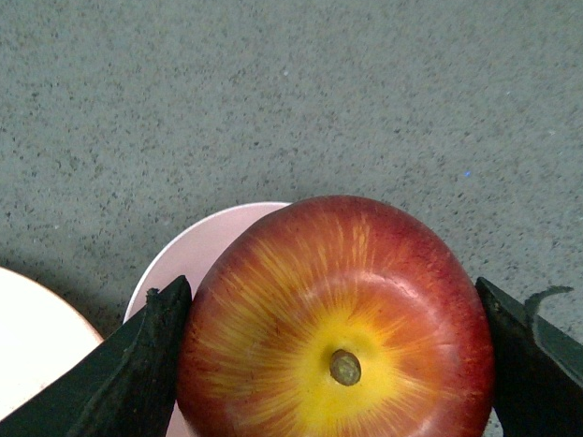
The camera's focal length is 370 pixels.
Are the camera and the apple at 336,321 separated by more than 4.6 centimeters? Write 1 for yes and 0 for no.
1

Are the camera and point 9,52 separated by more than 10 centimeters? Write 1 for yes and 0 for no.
1

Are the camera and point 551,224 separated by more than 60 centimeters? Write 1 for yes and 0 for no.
0

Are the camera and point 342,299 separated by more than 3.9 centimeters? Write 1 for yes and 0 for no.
1

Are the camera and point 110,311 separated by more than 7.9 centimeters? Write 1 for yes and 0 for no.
1

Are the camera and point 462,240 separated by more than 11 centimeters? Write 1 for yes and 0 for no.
1

